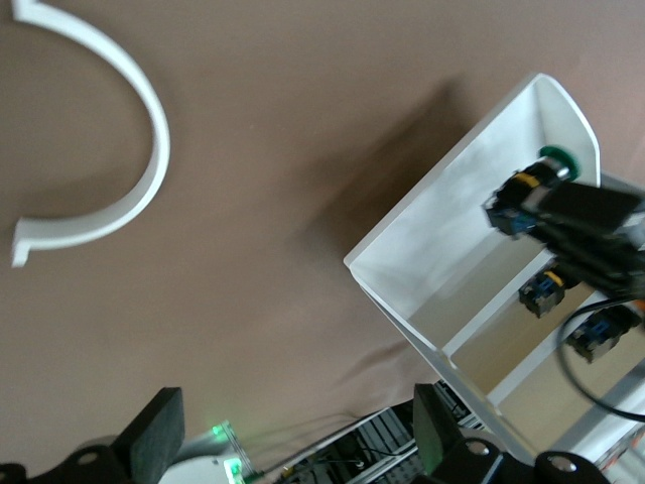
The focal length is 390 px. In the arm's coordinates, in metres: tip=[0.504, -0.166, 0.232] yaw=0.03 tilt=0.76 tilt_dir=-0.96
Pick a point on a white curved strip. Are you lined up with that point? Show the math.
White curved strip: pixel (36, 234)
Going straight down, the gripper lands at: (181, 163)
Error right in the image ~ -0.116 m
Error up in the image ~ -0.021 m
Image right, in the arm's axes = (cos(yaw), sin(yaw)) = (cos(0.03), sin(0.03)) = (1.000, 0.030)
Image up, in the arm's axes = (-sin(yaw), cos(yaw)) = (-0.030, 1.000)
Move = error right * image right + error up * image up = -0.116 * (1.000, 0.030) + (-0.021) * (-0.030, 1.000) = (-0.115, -0.024) m
New position = tip + move = (0.504, -0.166) + (-0.115, -0.024) = (0.389, -0.190) m
Length of the move = sqrt((-0.115)**2 + (-0.024)**2) = 0.117 m
Lined up (within 0.02 m)? 0.117 >= 0.02, so no
